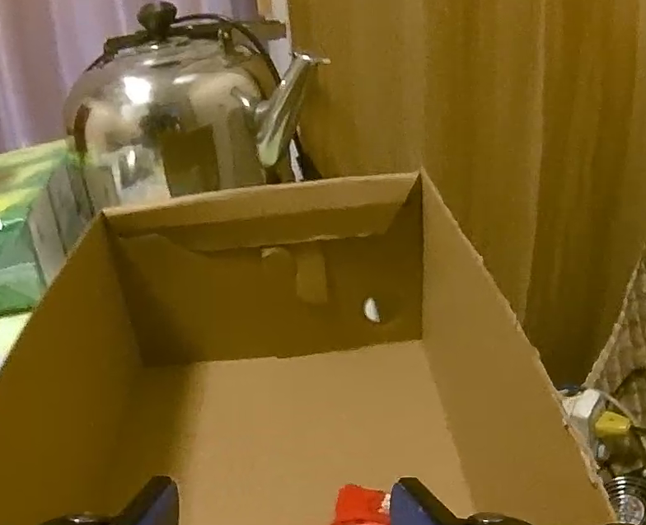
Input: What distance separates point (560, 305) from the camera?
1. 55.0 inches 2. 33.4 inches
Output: 2
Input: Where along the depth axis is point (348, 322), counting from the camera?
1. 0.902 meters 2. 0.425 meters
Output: 2
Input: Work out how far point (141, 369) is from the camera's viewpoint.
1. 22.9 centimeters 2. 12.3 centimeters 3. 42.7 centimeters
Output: 3
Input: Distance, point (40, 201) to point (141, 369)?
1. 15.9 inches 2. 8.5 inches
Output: 2
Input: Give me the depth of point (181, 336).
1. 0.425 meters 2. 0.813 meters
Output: 1
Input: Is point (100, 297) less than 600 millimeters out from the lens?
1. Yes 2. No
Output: 1
